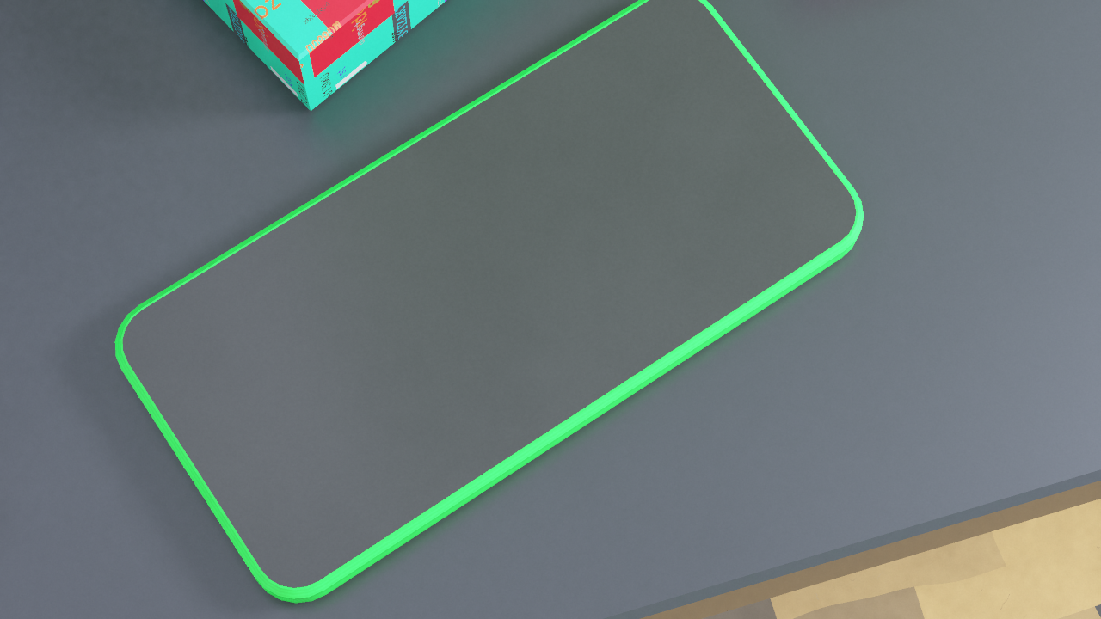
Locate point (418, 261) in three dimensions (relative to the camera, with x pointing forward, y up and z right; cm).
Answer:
(47.2, 1.1, -3.0)

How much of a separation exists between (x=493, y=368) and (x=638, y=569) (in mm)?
55

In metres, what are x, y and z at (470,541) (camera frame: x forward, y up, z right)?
(0.460, -0.051, -0.017)

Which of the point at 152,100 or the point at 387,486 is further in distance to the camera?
the point at 152,100

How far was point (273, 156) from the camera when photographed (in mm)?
489

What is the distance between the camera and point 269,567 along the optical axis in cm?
45.0

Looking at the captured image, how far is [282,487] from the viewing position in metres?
0.455

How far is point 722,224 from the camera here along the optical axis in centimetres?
47.6

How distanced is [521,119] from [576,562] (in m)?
0.103

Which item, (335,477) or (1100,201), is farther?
(1100,201)

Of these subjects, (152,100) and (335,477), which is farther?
(152,100)

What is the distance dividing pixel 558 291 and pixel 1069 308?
0.384 feet

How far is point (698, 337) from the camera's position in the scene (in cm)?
46.8

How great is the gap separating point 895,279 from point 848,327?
16 millimetres

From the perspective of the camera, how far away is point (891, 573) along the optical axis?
4.173 feet

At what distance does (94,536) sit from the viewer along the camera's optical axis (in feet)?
1.508

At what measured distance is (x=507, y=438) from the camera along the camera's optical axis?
0.459m
